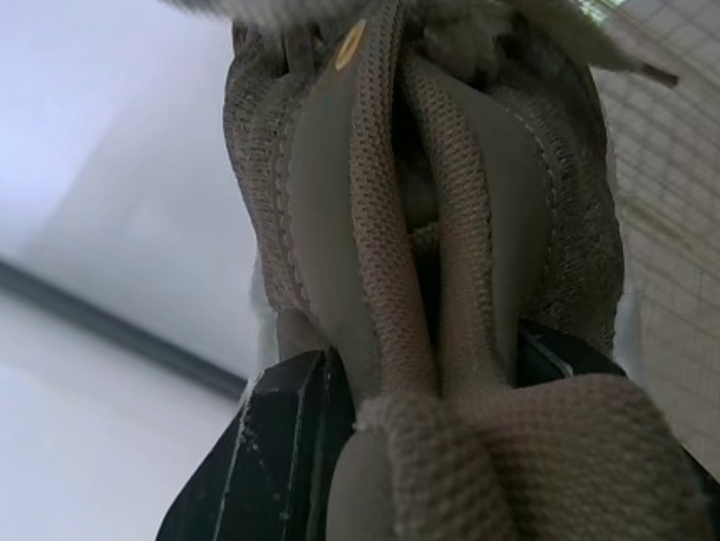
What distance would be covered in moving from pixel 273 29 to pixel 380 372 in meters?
0.064

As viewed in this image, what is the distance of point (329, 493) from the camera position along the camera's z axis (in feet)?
0.204

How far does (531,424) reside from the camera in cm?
5.9

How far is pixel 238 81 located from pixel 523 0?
0.053m

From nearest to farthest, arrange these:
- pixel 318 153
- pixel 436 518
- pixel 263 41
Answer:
pixel 436 518 < pixel 318 153 < pixel 263 41

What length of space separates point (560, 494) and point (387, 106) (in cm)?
5.0

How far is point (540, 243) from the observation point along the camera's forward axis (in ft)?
0.285

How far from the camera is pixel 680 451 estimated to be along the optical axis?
58 mm

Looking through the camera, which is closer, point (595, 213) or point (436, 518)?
point (436, 518)

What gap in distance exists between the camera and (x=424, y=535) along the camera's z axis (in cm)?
5.2

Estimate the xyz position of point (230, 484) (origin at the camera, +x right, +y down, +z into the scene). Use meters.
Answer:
(-0.013, 0.021, 0.062)

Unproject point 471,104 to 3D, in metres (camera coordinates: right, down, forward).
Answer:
(0.014, -0.021, 0.087)

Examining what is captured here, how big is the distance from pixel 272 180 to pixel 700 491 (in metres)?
0.073

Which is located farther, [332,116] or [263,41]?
[263,41]

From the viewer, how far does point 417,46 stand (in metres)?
0.097

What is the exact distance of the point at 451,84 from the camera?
0.090m

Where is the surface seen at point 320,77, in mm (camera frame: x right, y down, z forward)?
(-6, -28, 96)

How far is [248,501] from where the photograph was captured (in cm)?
6.1

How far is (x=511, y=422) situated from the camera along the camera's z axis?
6.1 cm

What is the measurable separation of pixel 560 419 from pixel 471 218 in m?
0.029

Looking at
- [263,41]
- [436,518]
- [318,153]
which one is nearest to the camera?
[436,518]

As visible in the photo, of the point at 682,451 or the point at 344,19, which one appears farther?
the point at 344,19
